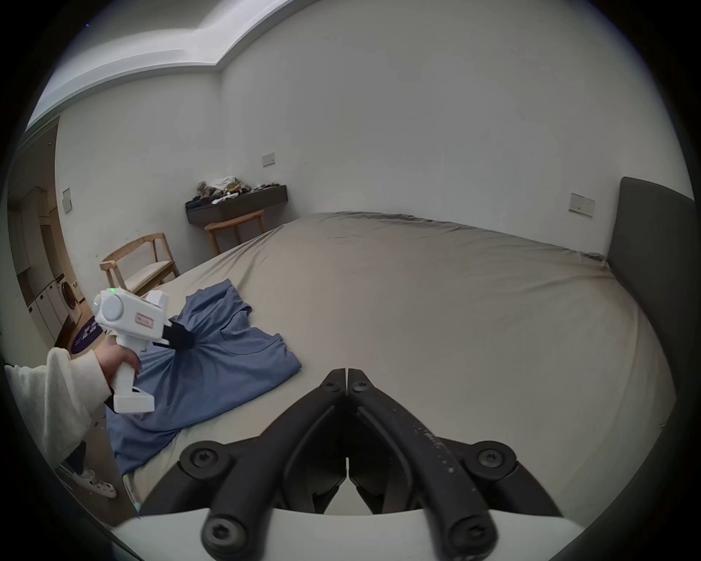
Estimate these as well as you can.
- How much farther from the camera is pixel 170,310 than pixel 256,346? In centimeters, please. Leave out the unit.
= 14.5
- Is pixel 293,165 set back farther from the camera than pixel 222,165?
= No
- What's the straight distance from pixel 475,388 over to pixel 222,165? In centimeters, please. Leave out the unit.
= 264.3
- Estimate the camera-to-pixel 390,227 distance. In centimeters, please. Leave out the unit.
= 102.0
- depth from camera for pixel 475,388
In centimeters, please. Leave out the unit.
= 26.8
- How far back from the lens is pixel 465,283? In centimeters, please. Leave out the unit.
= 53.1
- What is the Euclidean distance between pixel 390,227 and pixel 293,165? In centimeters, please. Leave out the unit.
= 98.1
